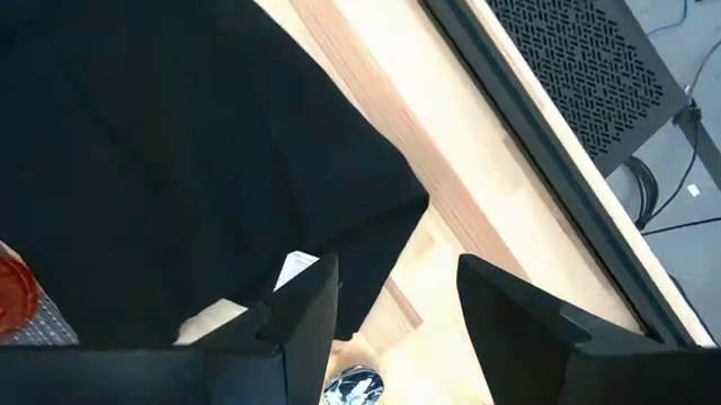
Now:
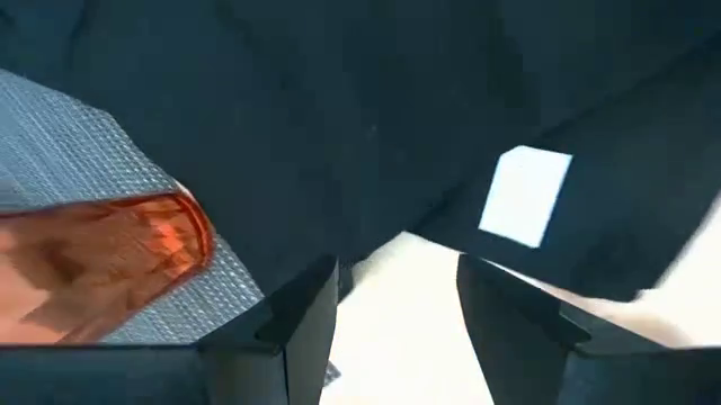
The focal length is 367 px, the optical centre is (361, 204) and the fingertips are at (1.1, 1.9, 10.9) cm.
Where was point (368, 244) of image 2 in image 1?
[201, 303]
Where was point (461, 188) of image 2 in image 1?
[263, 272]
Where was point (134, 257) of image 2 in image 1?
out of view
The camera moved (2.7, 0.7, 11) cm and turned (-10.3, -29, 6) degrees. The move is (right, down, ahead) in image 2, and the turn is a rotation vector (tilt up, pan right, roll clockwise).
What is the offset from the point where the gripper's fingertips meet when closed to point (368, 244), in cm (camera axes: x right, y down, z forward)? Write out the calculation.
Same point in image 1: (201, 303)
Lens distortion: small, but the parallax is too slight for a reliable depth
Depth ≈ 19.2 cm
Right of the camera = (x − centre x) × depth / focal length = (368 − 361) × 19.2 / 367 = 0.4 cm
Down from the camera = (y − centre y) × depth / focal length = (244 − 204) × 19.2 / 367 = 2.1 cm
From the fingertips = (right, down, depth) − fingertips = (0.4, 2.1, 19.2) − (1.1, 1.9, 10.9) = (-0.7, 0.2, 8.3) cm
Between the fingers? no
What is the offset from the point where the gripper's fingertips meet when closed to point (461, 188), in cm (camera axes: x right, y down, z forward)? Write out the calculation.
Same point in image 1: (263, 272)
Lens distortion: small
Without the rotation = (263, 272) rotated by (10.3, 29, -6) degrees = (457, 204)
Disparity in y = 204 − 188 = 16 px
Pixels from centre = 204 − 204 = 0 px
Depth = (focal length × move down − pixels from centre × move ahead) / disparity = (367 × 0.7 − 0 × 11) / 16 = (256.9 − 0) / 16 = 256.9 / 16 = 16.1 cm
Right of the camera = (x − centre x) × depth / focal length = (461 − 361) × 16.1 / 367 = 4.4 cm
Down from the camera = (y − centre y) × depth / focal length = (188 − 204) × 16.1 / 367 = -0.7 cm
From the fingertips = (right, down, depth) − fingertips = (4.4, -0.7, 16.1) − (1.1, 1.9, 10.9) = (3.3, -2.6, 5.2) cm
Between the fingers? no
